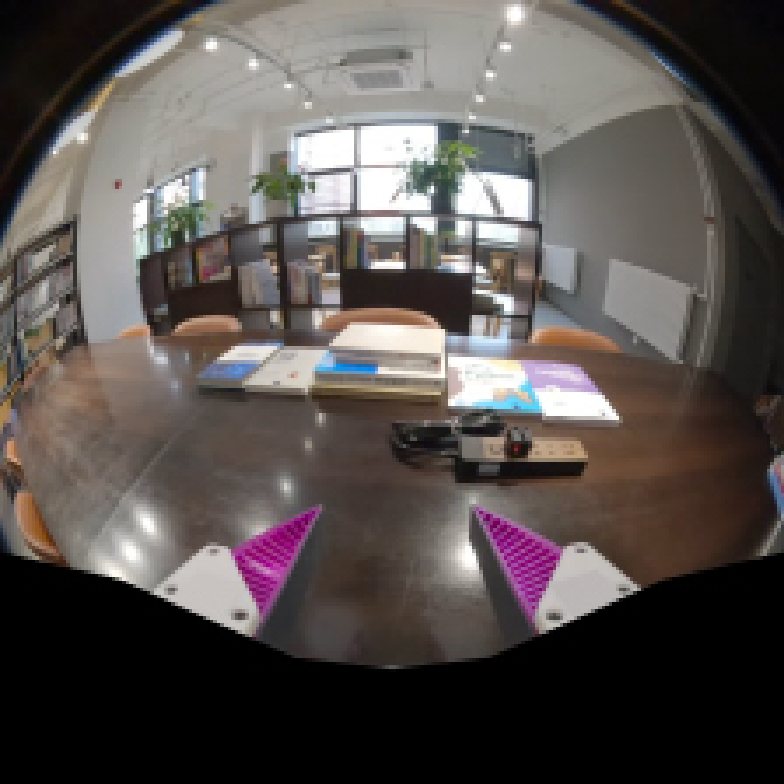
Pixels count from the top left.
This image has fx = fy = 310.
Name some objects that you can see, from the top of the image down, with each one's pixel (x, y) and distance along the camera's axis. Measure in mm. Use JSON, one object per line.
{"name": "green potted plant", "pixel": [442, 166], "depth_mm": 1387}
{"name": "green potted plant", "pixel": [281, 183], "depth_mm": 1687}
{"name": "green potted plant", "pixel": [183, 218], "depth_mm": 1696}
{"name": "white radiator", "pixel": [558, 264], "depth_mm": 4409}
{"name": "brown chair", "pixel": [383, 316], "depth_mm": 1061}
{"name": "brown chair", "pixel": [208, 323], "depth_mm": 1136}
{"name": "brown chair", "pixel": [554, 337], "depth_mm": 971}
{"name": "book", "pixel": [414, 348], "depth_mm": 628}
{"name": "blue white book", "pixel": [243, 362], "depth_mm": 732}
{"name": "book", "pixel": [288, 372], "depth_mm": 699}
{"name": "book", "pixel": [330, 372], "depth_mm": 626}
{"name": "book", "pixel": [474, 383], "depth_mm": 660}
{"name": "book", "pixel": [565, 393], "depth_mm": 610}
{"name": "power strip", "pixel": [477, 456], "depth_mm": 426}

